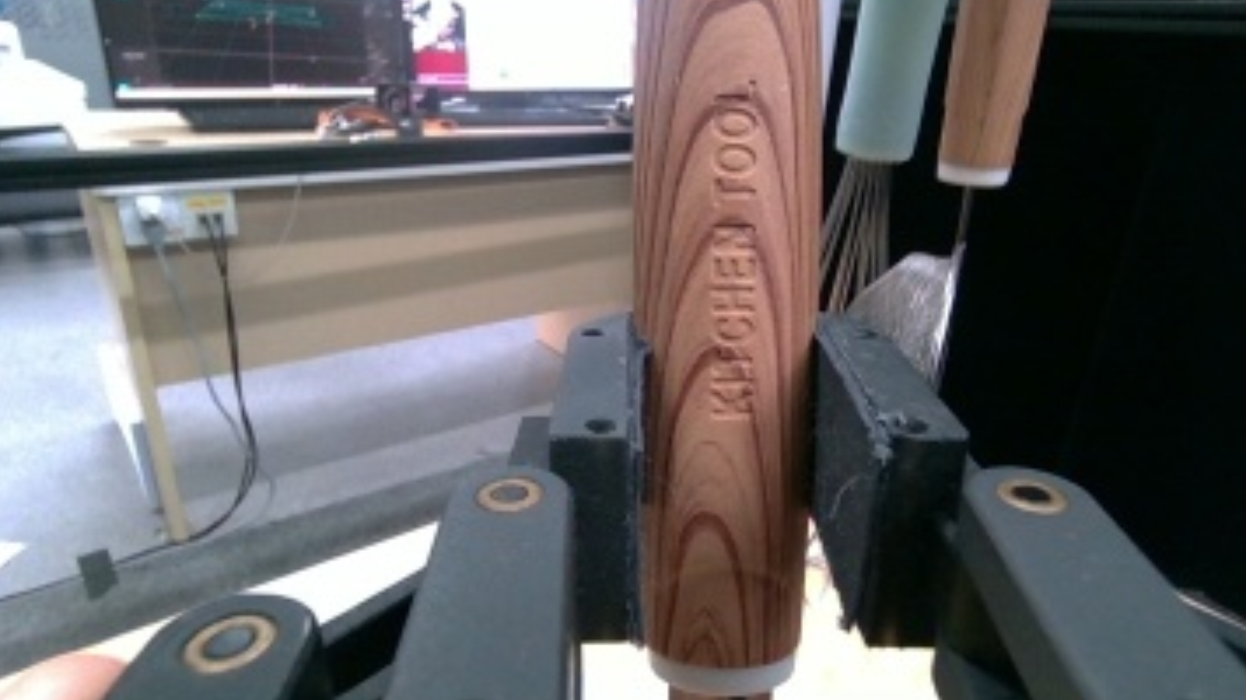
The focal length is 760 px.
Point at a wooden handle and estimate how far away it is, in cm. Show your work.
Pixel: (988, 78)
Endpoints: (954, 58), (1034, 70)
Apparent size = √((1034 − 954)² + (70 − 58)²) = 81 px
True size ≈ 1.7 cm
Depth = focal length × true size / apparent size = 760 × 1.7 / 81 = 16.0 cm
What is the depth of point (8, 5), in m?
3.475
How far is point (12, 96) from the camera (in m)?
3.351
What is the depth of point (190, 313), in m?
1.348
